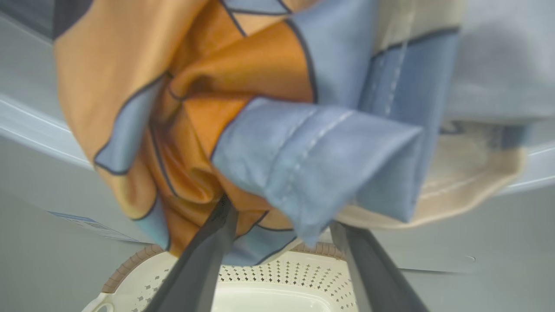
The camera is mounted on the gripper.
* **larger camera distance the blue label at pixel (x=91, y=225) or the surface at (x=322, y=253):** The blue label at pixel (x=91, y=225)
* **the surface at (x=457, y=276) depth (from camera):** 35.8 cm
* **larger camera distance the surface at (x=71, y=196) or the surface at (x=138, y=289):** The surface at (x=138, y=289)
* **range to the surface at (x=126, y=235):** 29.8 cm
